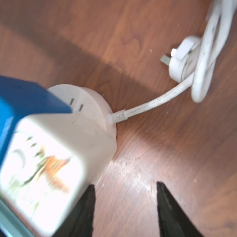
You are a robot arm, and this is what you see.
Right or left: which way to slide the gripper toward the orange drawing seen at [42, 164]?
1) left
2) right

1

